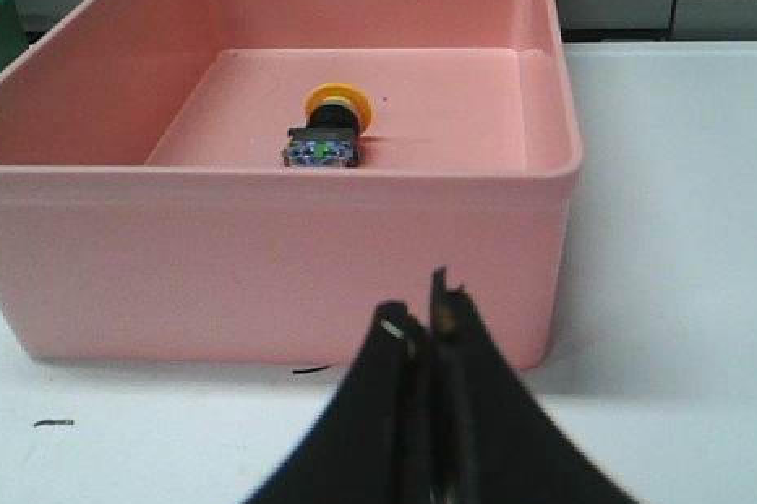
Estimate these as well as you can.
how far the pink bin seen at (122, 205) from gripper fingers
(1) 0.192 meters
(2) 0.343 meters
(1)
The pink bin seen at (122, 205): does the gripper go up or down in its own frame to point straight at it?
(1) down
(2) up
(1)
